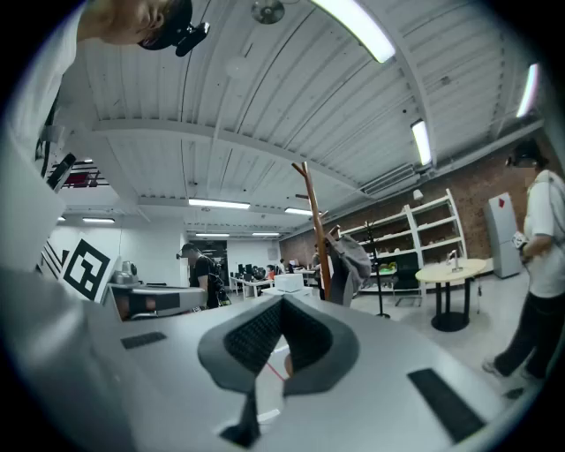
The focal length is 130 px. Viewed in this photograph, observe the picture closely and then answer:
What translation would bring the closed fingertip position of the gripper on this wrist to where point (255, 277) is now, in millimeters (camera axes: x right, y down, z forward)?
(-777, 1376, 3467)

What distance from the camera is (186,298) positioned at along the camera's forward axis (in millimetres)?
145

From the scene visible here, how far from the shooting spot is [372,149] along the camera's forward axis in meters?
1.89

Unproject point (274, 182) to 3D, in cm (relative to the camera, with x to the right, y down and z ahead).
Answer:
(-19.1, -91.8, 265.0)

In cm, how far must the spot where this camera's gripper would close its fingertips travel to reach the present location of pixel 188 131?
179.6

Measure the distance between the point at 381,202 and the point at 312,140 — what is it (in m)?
2.74

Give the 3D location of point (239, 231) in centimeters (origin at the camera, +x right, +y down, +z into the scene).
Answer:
(-155.4, 17.1, 459.7)

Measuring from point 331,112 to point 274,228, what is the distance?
4.09 metres

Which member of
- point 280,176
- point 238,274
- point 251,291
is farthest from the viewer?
point 238,274

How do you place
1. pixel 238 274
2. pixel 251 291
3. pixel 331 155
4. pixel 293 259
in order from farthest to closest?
pixel 293 259 > pixel 238 274 > pixel 251 291 > pixel 331 155

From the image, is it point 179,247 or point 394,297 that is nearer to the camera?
point 394,297

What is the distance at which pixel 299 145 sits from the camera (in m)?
1.80

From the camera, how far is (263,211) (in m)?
3.68

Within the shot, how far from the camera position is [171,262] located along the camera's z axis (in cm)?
291.3

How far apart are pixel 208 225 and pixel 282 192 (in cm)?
295.0

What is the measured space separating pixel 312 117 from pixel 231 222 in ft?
12.64

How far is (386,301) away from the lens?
222.7cm

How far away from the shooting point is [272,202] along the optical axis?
3.54 m

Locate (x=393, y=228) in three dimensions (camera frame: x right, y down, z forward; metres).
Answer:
(2.642, 0.030, 2.672)

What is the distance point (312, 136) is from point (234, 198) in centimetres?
216.7

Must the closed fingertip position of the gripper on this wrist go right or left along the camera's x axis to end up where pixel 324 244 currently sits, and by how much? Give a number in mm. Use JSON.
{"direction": "right", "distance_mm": 167}

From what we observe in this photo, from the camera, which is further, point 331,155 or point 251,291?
point 251,291

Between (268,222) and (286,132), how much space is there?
3376 millimetres

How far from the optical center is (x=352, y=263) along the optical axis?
15.05 inches

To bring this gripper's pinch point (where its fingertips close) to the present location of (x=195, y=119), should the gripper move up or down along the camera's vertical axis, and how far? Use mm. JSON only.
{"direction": "up", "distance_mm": 1276}

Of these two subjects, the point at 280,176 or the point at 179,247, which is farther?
the point at 179,247

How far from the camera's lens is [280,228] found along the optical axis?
5.06 m
